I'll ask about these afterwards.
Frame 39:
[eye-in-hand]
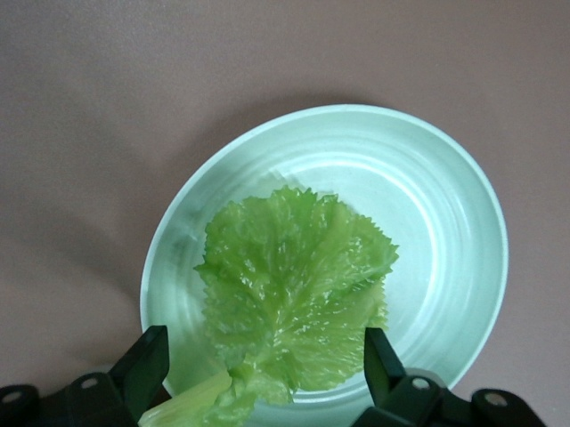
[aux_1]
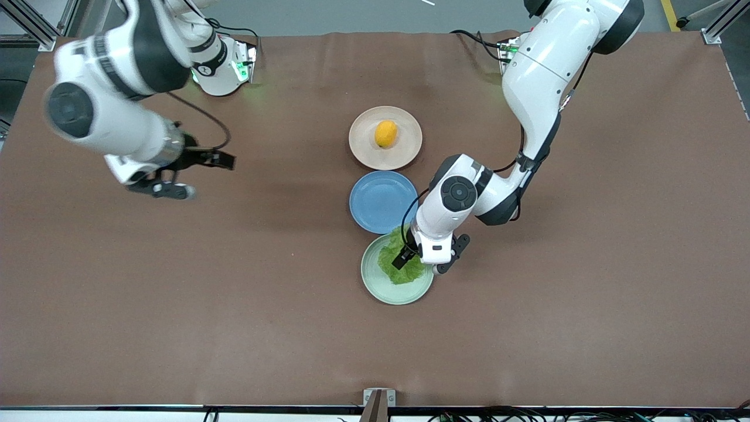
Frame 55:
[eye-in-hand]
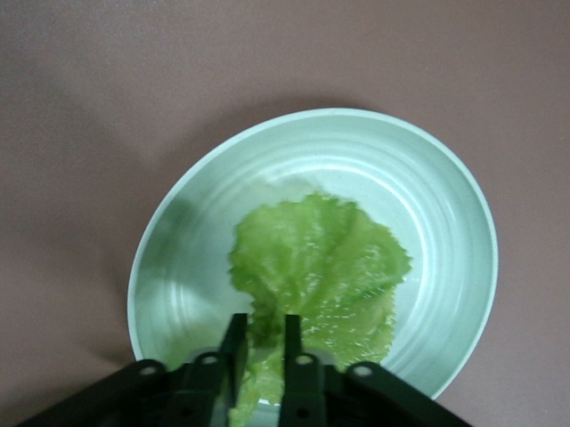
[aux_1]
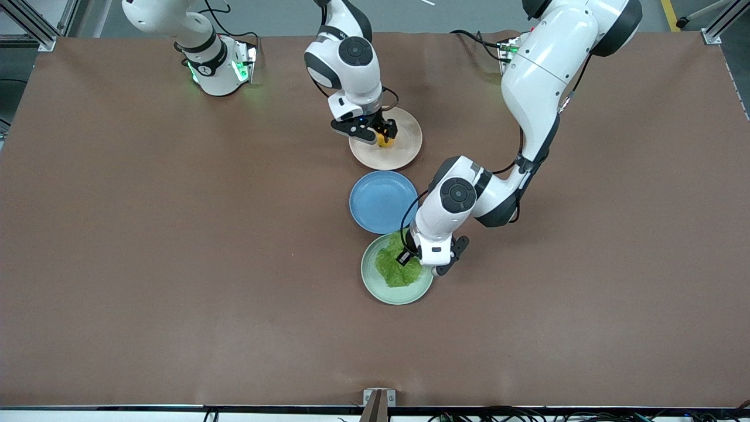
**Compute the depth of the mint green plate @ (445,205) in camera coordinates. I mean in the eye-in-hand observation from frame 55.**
19.1 cm

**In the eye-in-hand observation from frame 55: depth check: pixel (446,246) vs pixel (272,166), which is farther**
Pixel (446,246)

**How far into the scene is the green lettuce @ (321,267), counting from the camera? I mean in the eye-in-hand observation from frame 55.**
15.6 cm

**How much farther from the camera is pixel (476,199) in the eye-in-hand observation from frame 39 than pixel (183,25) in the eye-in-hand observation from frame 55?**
3.0 cm

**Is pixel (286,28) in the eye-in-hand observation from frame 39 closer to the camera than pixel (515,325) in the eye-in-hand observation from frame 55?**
Yes

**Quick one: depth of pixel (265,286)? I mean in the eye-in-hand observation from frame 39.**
15.7 cm

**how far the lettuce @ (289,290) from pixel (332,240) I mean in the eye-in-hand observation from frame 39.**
3.1 cm

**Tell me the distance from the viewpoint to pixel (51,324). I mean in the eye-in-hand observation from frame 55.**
18.0 cm

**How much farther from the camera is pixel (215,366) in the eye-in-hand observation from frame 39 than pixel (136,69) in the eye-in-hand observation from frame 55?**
3.0 cm

